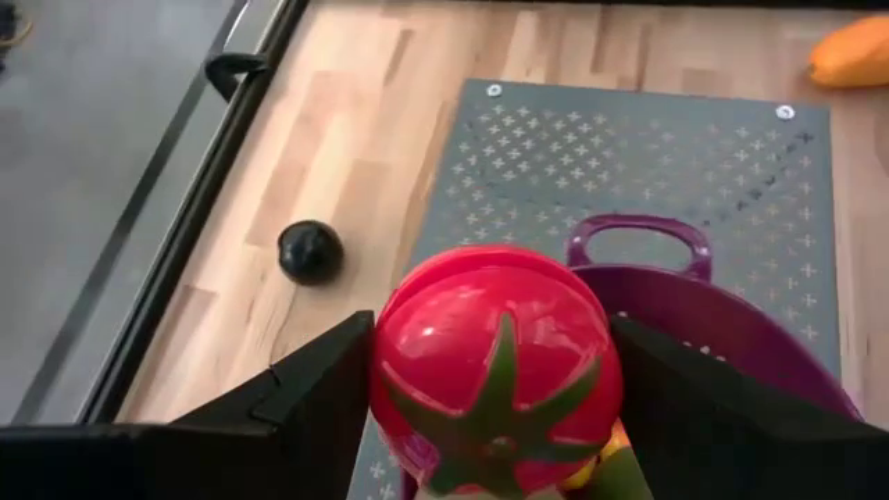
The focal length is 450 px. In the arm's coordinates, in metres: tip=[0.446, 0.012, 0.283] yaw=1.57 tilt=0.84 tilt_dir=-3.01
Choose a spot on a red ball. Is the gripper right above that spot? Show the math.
Red ball: at (493, 363)
Going straight down, the gripper lands at: (490, 333)
Error right in the image ≈ 0.002 m
Error up in the image ≈ -0.013 m
Image right, in the arm's axes = (cos(yaw), sin(yaw)) = (cos(1.57), sin(1.57)) = (0.001, 1.000)
Image up, in the arm's axes = (-sin(yaw), cos(yaw)) = (-1.000, 0.001)
Move = error right · image right + error up · image up = 0.002 · (0.001, 1.000) + (-0.013) · (-1.000, 0.001) = (0.013, 0.002) m
New position = tip + move = (0.446, 0.012) + (0.013, 0.002) = (0.459, 0.014) m
Length of the move = √(0.013² + 0.002²) = 0.013 m
Lined up (within 0.02 m)? 0.013 < 0.02, so yes
